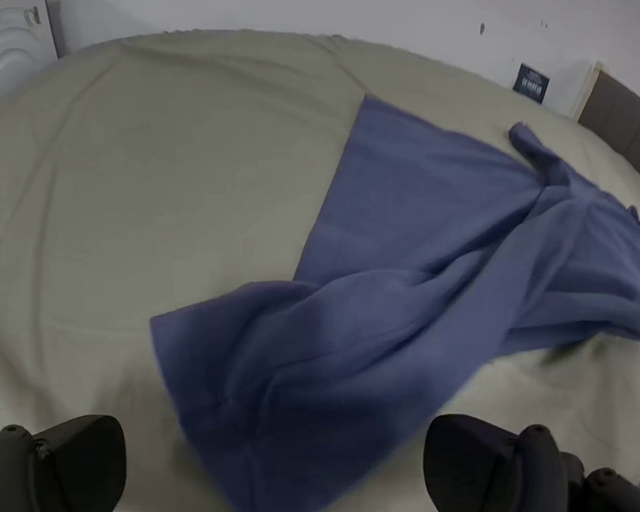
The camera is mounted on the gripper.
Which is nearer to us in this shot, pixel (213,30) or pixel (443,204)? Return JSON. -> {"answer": "pixel (443,204)"}
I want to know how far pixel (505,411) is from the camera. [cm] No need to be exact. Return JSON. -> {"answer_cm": 13}
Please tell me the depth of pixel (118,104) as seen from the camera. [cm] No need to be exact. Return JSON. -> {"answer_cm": 28}
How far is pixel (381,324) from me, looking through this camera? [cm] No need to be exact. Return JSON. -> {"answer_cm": 14}
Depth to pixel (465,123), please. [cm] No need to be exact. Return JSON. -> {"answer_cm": 38}
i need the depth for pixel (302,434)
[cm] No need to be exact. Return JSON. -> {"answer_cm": 11}
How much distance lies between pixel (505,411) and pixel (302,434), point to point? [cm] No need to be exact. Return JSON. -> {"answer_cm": 11}
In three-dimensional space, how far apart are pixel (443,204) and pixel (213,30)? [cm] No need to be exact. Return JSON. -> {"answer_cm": 92}
